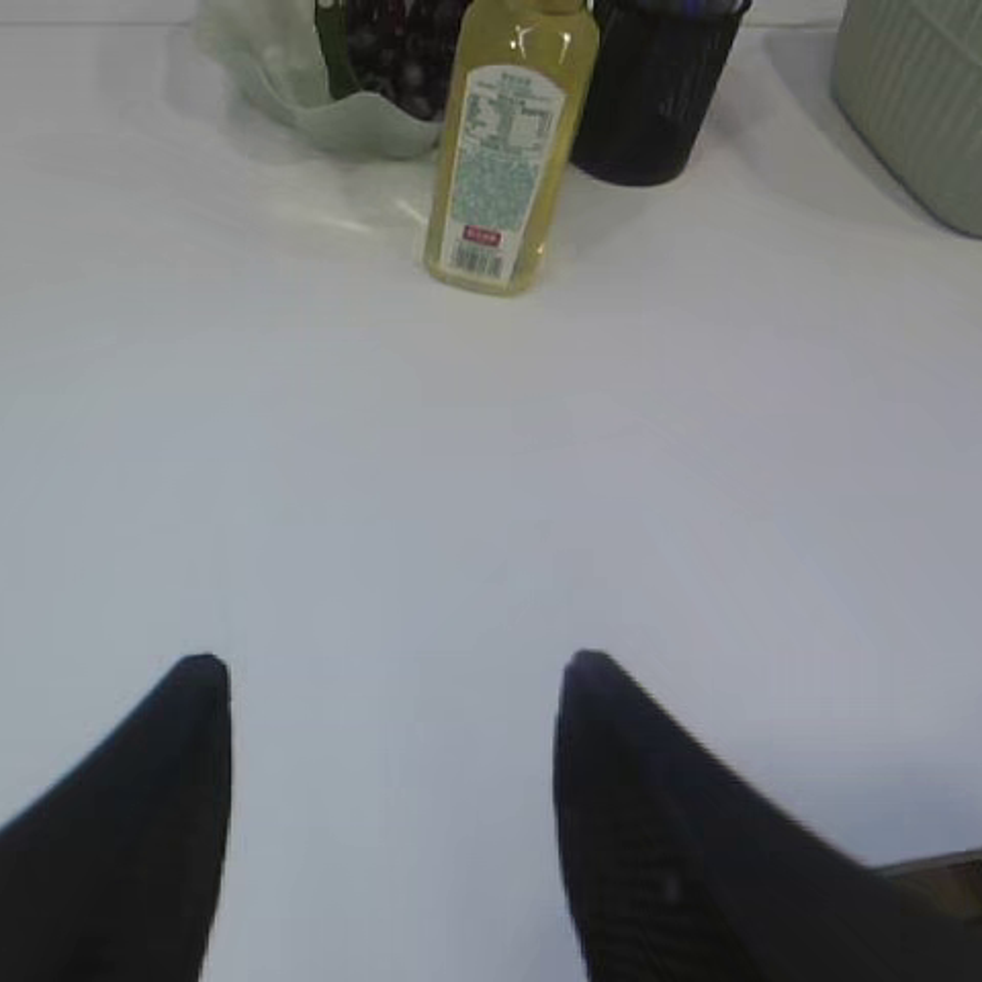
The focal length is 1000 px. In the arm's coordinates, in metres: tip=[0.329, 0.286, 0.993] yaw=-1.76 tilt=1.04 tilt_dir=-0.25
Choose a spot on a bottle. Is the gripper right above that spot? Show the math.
Bottle: at (512, 140)
Where the gripper would land: below the picture
Offset right in the picture ~ 0.071 m
Offset up in the picture ~ 0.345 m
Picture right, in the arm's axes = (cos(yaw), sin(yaw)) = (cos(-1.76), sin(-1.76)) = (-0.188, -0.982)
Picture up, in the arm's axes = (-sin(yaw), cos(yaw)) = (0.982, -0.188)
Move = offset right * picture right + offset up * picture up = 0.071 * (-0.188, -0.982) + 0.345 * (0.982, -0.188) = (0.325, -0.135) m
New position = tip + move = (0.329, 0.286) + (0.325, -0.135) = (0.654, 0.151) m
Length of the move = sqrt(0.325**2 + (-0.135)**2) = 0.352 m
Lined up (within 0.02 m)? 0.352 >= 0.02, so no
